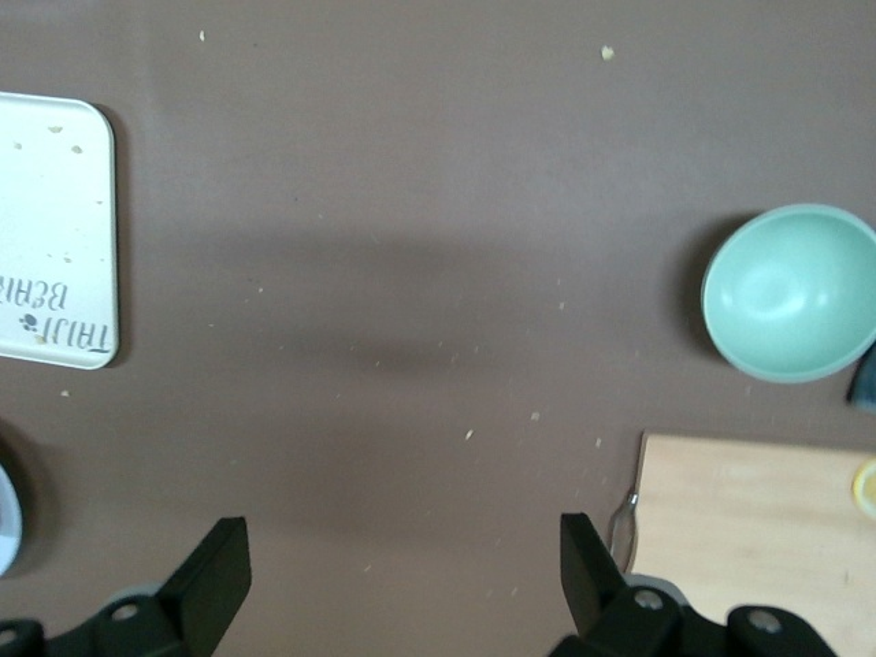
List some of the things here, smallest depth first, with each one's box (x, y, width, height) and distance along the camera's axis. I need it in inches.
- mint green bowl: [702, 204, 174, 179]; 17.3 in
- wooden cutting board: [634, 434, 242, 223]; 19.1 in
- white plate: [0, 93, 118, 277]; 21.0 in

